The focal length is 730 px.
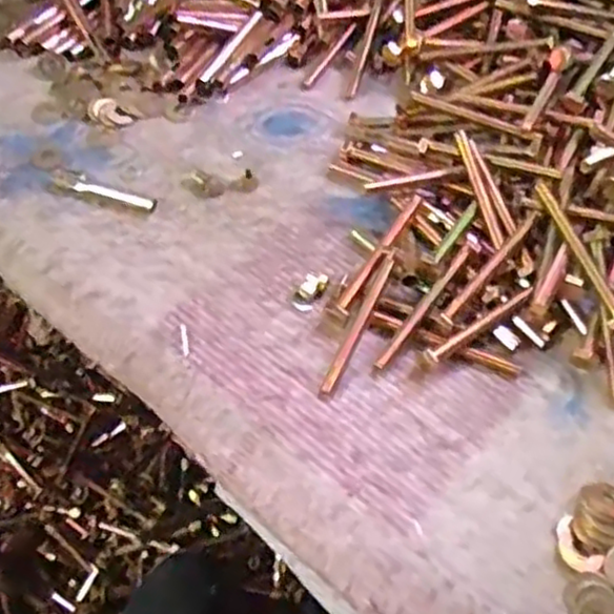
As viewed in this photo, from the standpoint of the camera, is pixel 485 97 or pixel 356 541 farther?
pixel 485 97

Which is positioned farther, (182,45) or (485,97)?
(182,45)

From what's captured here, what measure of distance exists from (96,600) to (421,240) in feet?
1.72

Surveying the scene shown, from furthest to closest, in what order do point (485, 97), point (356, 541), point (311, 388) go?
point (485, 97), point (311, 388), point (356, 541)

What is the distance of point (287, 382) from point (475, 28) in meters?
0.37

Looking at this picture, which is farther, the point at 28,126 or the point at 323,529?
the point at 28,126

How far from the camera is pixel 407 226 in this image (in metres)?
0.51

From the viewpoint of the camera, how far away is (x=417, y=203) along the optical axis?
50.7 cm

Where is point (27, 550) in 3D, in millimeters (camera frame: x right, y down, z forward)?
(-296, 258, 776)

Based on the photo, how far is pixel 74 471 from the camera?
80.3 centimetres

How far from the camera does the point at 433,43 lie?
23.00 inches

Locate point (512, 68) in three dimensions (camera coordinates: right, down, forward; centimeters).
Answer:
(15.3, -17.7, 54.5)

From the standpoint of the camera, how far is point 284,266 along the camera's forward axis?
515mm

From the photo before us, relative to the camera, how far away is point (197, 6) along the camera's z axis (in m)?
0.64

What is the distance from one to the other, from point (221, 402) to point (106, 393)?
45.7 cm

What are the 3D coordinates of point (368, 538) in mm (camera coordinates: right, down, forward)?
(33, 124, 390)

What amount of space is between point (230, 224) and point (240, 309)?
0.262 ft

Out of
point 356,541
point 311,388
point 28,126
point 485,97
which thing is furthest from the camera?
point 28,126

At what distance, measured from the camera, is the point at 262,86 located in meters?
0.62

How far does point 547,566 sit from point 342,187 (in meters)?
0.30

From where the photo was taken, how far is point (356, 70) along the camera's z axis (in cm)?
62.3

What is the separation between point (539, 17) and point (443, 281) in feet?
0.79

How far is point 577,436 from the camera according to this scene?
437 mm
